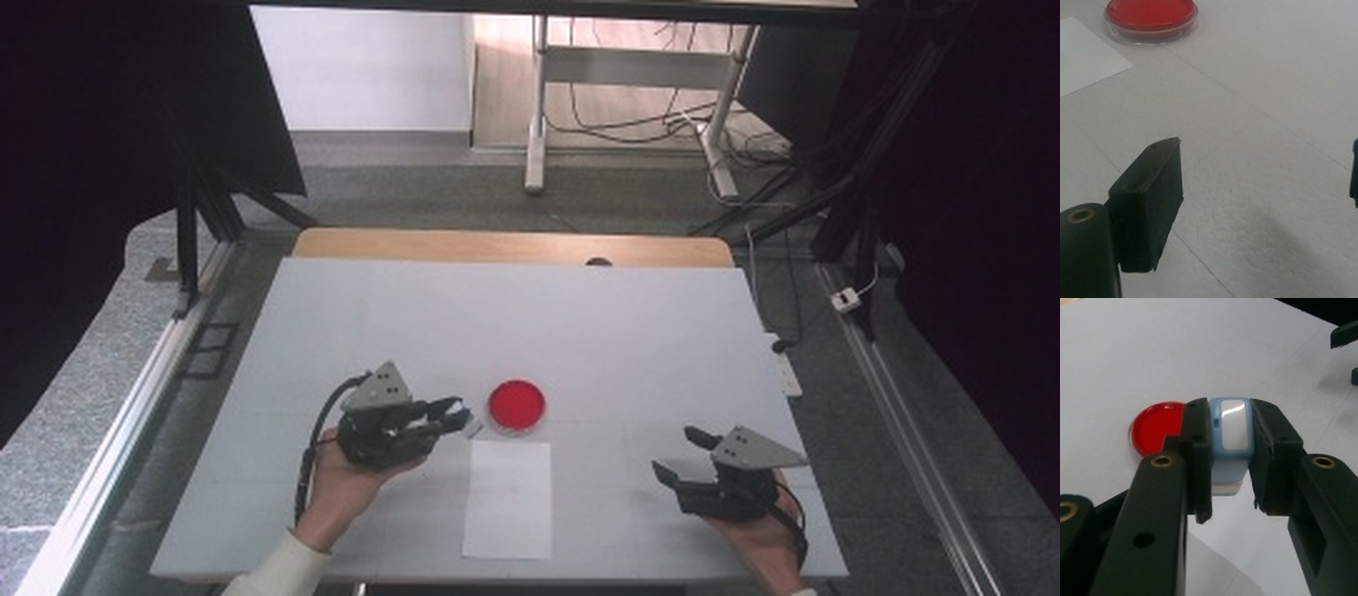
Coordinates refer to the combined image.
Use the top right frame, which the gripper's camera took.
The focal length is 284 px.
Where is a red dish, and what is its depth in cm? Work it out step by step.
Pixel: (1151, 12)
Opposite edges: (1106, 15), (1195, 15)
Size in the image = 1195 − 1106 = 89 px
Actual size ≈ 7.4 cm
Depth = focal length × actual size / size in the image = 284 × 7.4 / 89 = 23.6 cm
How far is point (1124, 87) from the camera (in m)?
0.196
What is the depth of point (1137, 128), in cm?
17.2
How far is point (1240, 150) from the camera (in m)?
0.166
